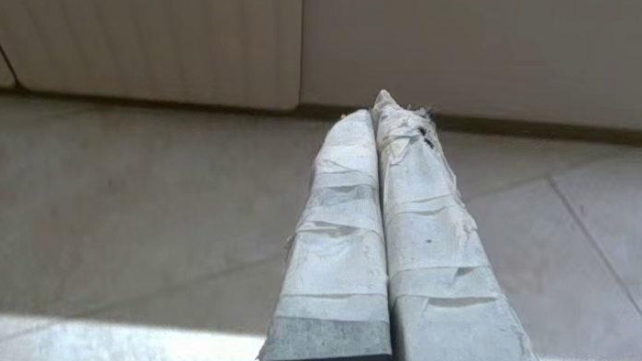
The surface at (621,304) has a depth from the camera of 77 centimeters.
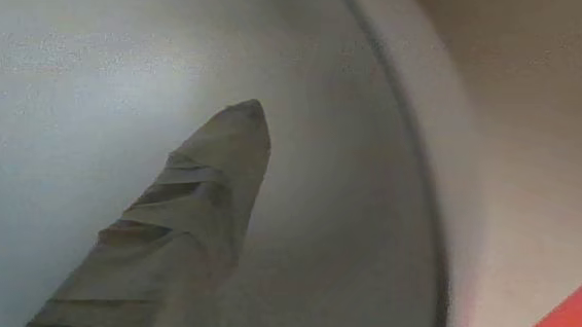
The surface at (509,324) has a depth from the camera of 14 centimeters.
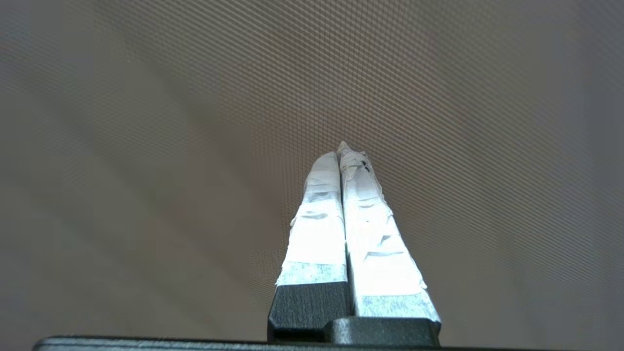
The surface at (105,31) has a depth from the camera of 17 centimeters.
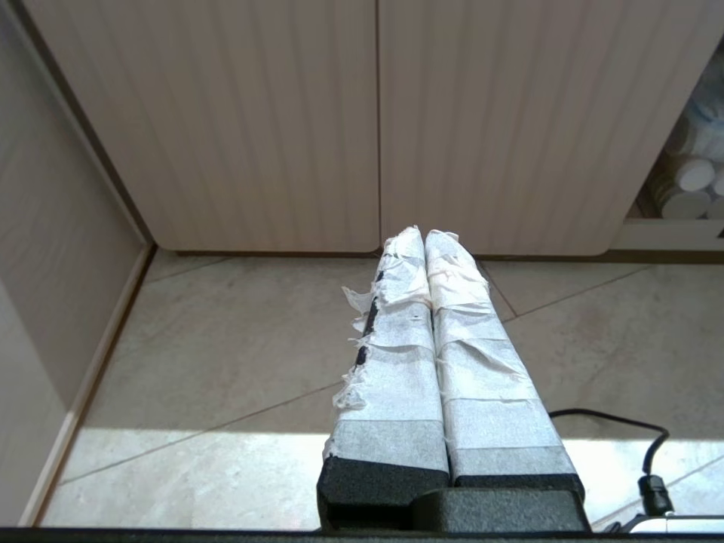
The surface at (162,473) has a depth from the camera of 72 centimeters.
